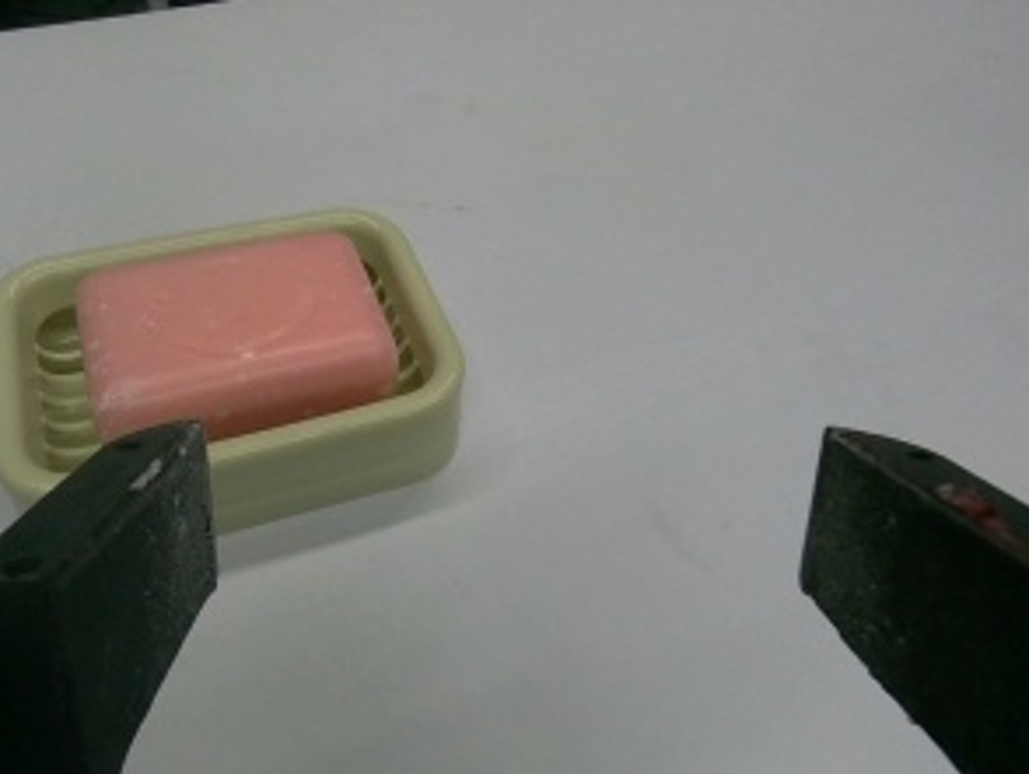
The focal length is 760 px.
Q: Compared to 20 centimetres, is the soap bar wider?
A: No
